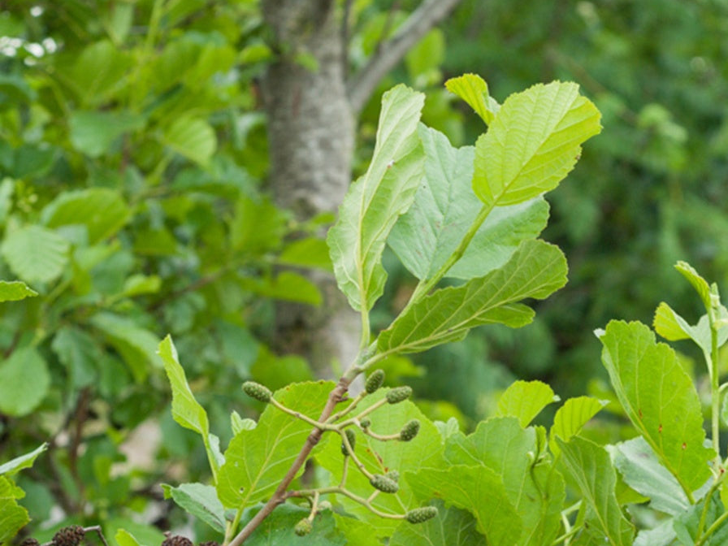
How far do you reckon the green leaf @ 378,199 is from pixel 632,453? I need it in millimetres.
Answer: 152 mm
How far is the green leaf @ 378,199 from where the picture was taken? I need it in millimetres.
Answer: Close to 519 mm.
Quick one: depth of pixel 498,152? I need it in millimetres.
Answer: 504 mm, roughly.
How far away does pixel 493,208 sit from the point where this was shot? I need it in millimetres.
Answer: I'd estimate 521 mm.
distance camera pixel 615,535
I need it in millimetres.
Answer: 539 mm, roughly.
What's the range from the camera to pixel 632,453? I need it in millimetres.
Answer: 591 mm from the camera.
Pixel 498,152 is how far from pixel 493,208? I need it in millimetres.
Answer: The distance is about 24 mm.
